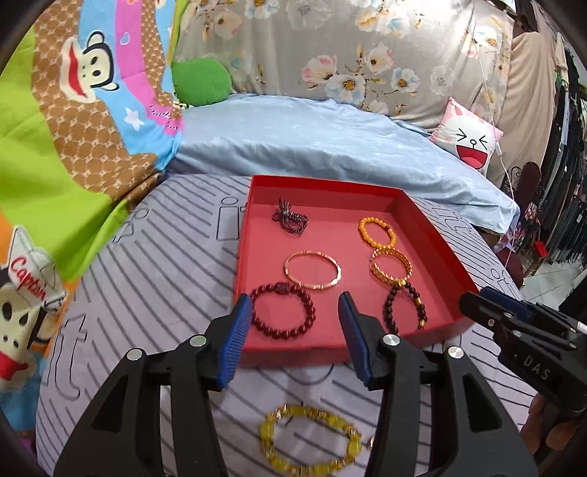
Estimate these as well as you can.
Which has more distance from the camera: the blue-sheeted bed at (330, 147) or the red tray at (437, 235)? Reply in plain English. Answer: Of the red tray at (437, 235) and the blue-sheeted bed at (330, 147), the more remote from the camera is the blue-sheeted bed.
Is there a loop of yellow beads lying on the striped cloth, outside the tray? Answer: Yes, a yellow beaded loop is on the striped cloth in front of the tray.
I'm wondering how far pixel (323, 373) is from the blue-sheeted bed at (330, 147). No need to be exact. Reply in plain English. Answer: A straight line from the blue-sheeted bed at (330, 147) to pixel (323, 373) would be 47 centimetres long.
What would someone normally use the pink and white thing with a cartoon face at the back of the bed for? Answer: It's a pillow, used for resting your head on or as decoration.
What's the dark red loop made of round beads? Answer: It's a beaded bracelet.
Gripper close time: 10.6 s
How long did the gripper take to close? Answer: 10.6 s
